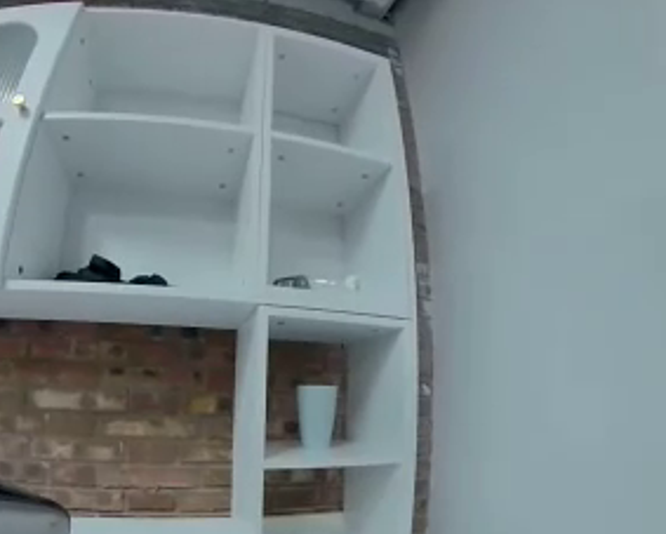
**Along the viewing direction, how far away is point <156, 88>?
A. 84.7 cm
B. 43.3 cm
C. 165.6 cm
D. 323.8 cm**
A

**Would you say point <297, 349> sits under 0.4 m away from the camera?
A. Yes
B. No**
B

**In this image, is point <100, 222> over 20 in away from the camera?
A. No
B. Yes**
B

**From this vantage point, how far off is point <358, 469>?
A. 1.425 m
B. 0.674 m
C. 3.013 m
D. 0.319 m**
B

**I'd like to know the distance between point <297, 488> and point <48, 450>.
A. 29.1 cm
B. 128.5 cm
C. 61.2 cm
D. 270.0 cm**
C

